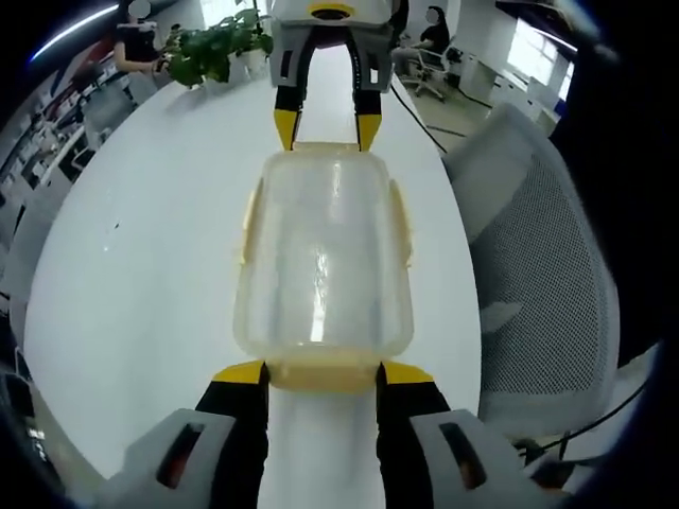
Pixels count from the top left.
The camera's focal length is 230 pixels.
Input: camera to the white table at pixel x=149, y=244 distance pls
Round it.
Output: 26 cm
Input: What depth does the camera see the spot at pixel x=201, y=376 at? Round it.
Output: 19 cm
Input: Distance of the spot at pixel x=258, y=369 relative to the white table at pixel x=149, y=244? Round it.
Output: 31 cm
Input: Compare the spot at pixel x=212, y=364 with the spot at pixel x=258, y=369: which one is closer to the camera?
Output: the spot at pixel x=258, y=369
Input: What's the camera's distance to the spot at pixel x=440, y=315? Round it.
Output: 23 cm
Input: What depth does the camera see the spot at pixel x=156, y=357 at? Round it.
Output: 19 cm
